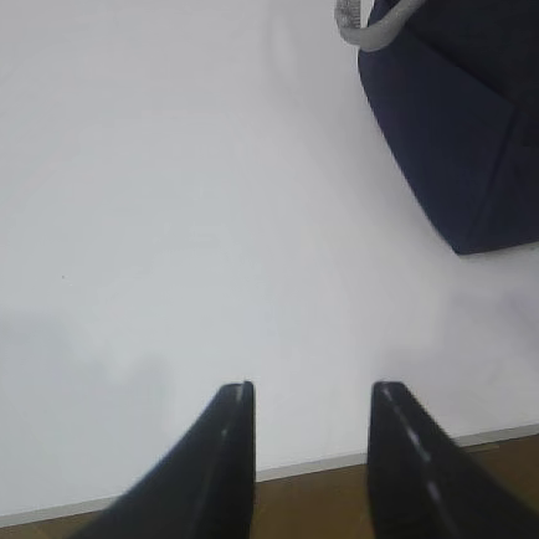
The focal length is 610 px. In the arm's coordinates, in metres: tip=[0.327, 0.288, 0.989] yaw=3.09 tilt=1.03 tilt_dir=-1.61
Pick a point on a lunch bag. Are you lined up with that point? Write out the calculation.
Lunch bag: at (501, 99)
Spot straight below the gripper: below the picture
Offset right in the picture ≈ 0.100 m
Offset up in the picture ≈ 0.217 m
Picture right, in the arm's axes = (cos(yaw), sin(yaw)) = (cos(3.09), sin(3.09)) = (-0.999, 0.052)
Picture up, in the arm's axes = (-sin(yaw), cos(yaw)) = (-0.052, -0.999)
Move = offset right · picture right + offset up · picture up = 0.100 · (-0.999, 0.052) + 0.217 · (-0.052, -0.999) = (-0.111, -0.212) m
New position = tip + move = (0.327, 0.288) + (-0.111, -0.212) = (0.216, 0.076) m
Distance to move = √((-0.111)² + (-0.212)²) = 0.239 m
Lined up (within 0.02 m)? 0.239 ≥ 0.02, so no
